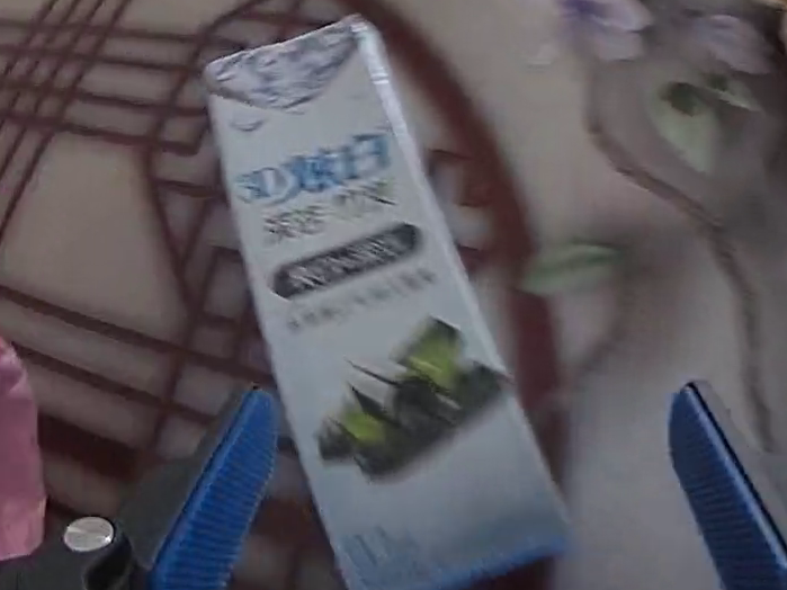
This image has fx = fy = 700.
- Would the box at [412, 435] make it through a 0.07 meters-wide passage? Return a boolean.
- True
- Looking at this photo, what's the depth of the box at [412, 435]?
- Roughly 138 millimeters
